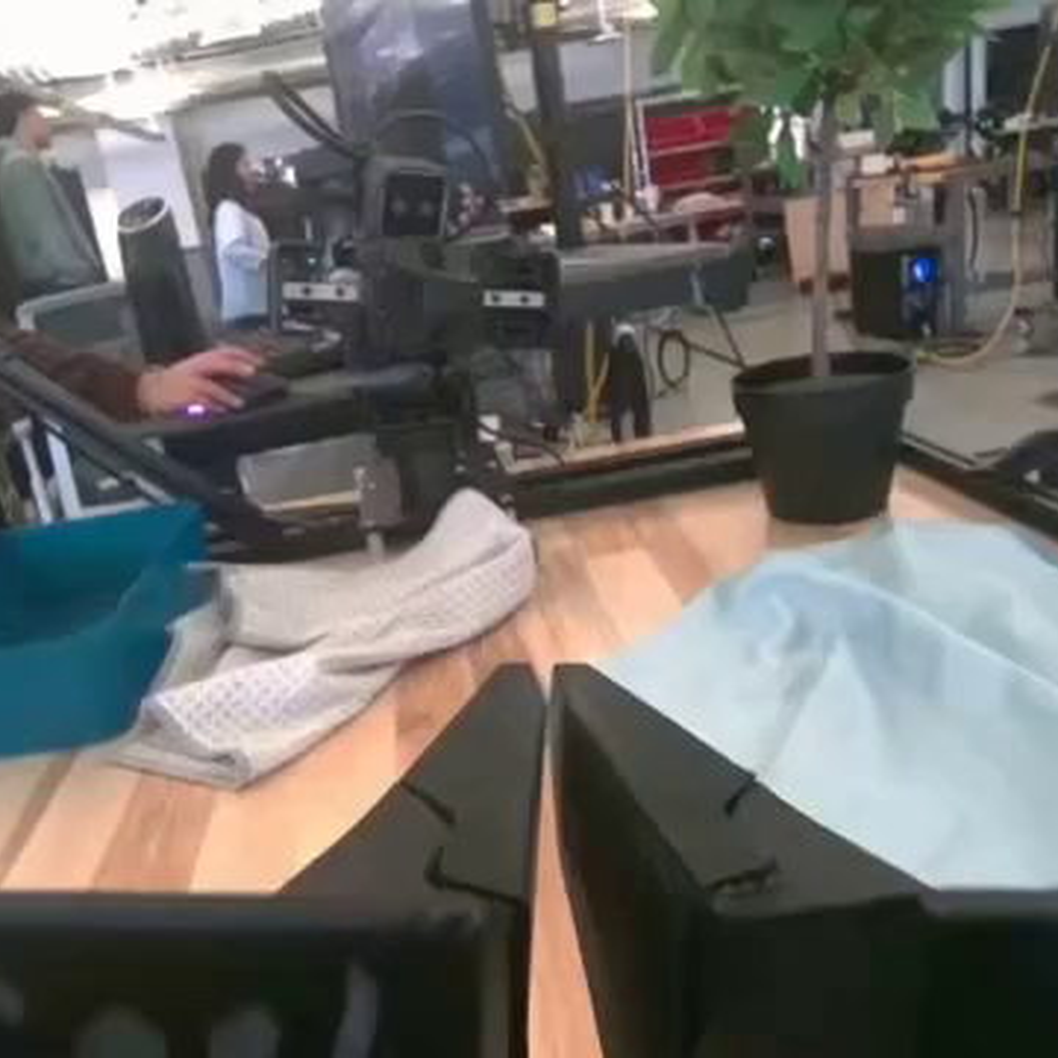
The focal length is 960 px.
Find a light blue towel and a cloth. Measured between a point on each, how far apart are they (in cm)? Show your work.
Light blue towel: at (1030, 736), depth ≈ 37.1 cm
Cloth: at (339, 636), depth ≈ 56.0 cm
Offset across the image ≈ 29.2 cm
Depth offset = 56.0 - 37.1 = 18.9 cm
Distance = √(offset across the image² + depth offset²) = √(29.2² + 18.9²) = 34.8 cm
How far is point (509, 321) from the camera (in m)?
0.618
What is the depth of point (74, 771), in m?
0.503
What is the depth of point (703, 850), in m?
0.064
